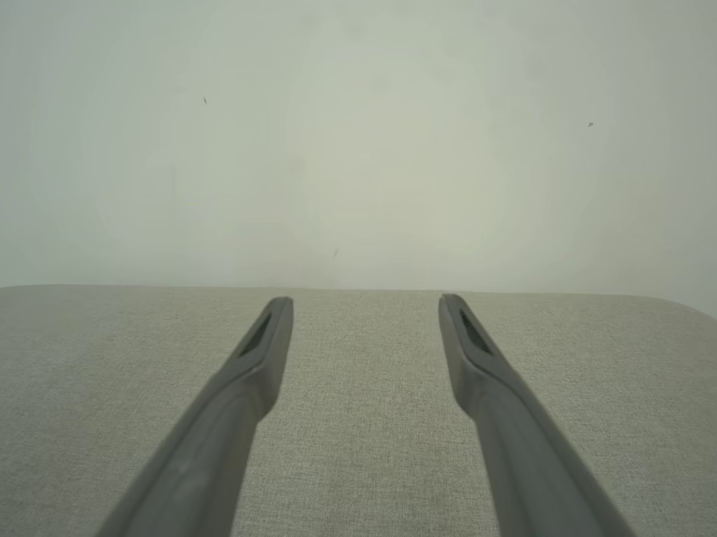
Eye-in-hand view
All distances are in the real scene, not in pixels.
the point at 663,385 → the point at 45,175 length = 0.920 m.
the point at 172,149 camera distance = 0.614 m.
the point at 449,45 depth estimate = 0.510 m.
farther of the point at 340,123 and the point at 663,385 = The point at 340,123.
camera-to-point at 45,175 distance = 0.661 m.
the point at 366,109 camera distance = 0.552 m.
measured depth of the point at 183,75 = 0.576 m.
